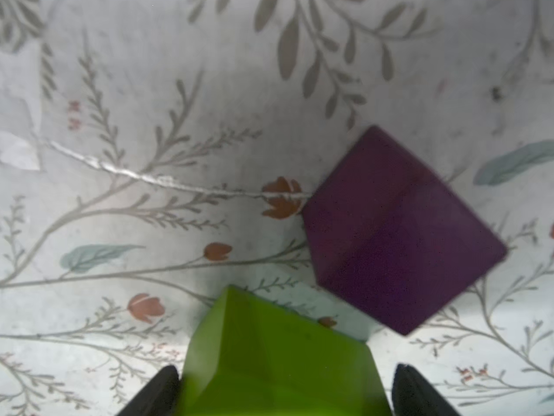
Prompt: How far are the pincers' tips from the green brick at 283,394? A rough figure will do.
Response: 2 centimeters in a straight line.

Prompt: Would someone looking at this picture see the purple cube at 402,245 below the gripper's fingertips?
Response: No.

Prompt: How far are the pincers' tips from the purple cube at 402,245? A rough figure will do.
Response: 6 centimeters in a straight line.

